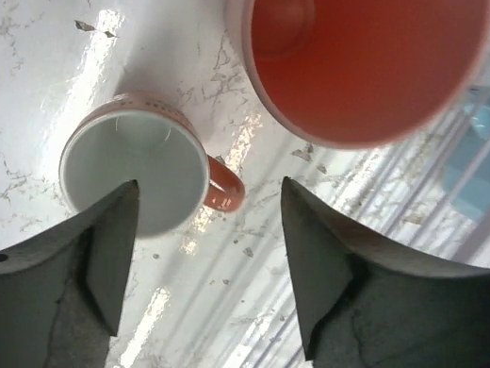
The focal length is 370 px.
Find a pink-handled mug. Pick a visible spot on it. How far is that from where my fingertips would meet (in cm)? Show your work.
Where the fingertips would meet: at (209, 189), depth ≈ 14.9 cm
Pink-handled mug: at (136, 137), depth ≈ 25.5 cm
Ahead = object depth − fingertip depth = 25.5 − 14.9 = 10.6 cm
Right of the fingertips ≈ -5.2 cm
Down from the fingertips ≈ -2.2 cm
Total distance = √(ahead² + right² + down²) = √(10.6² + (-5.2)² + (-2.2)²) = 12.0 cm
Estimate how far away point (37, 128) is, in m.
0.245
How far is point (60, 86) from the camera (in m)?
0.237
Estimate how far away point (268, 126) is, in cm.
26.5
